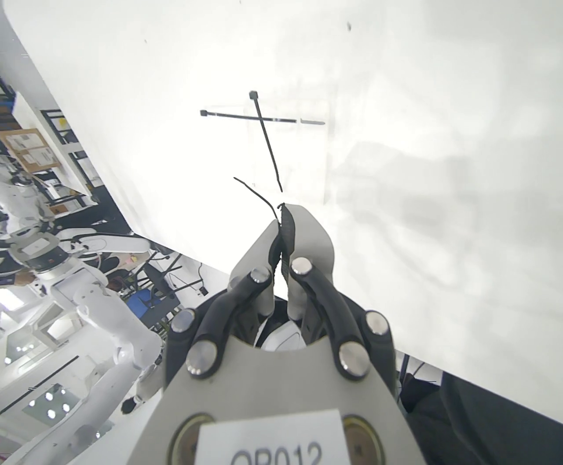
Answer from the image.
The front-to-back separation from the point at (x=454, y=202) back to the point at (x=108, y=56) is 5.8 in.
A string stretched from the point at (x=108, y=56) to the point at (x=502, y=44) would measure 17.0 in.
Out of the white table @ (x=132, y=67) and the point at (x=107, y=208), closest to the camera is the white table @ (x=132, y=67).
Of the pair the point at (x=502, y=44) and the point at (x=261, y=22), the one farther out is the point at (x=261, y=22).
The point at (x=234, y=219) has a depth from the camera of 11.6 in.
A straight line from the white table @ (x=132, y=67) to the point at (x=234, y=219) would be 9.6 in long.
